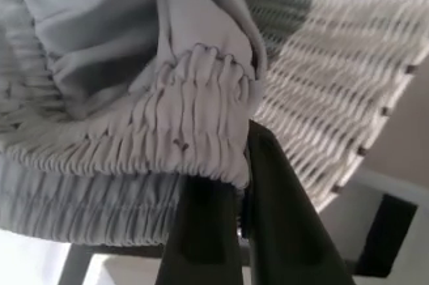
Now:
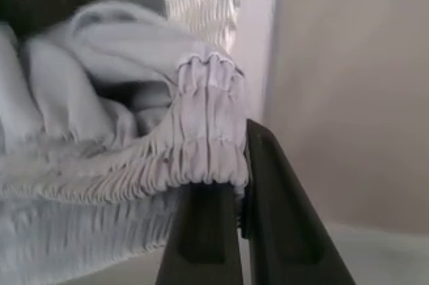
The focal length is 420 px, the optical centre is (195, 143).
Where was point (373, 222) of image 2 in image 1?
out of view
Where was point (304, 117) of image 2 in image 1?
out of view
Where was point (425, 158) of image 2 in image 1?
out of view
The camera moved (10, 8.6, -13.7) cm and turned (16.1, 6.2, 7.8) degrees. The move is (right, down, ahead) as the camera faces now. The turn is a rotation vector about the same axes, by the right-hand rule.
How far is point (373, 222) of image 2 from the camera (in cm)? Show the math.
Same point in image 1: out of view, so can't triangulate
Depth ~ 88.4 cm
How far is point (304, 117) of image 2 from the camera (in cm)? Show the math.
Same point in image 1: out of view, so can't triangulate
Depth ~ 104.7 cm
